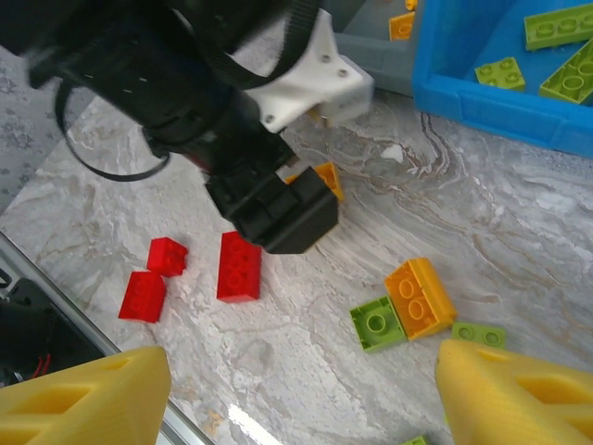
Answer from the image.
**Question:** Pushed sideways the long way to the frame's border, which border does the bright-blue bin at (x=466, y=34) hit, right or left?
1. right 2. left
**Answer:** 2

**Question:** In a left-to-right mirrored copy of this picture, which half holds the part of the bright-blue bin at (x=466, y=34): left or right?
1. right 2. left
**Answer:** 2

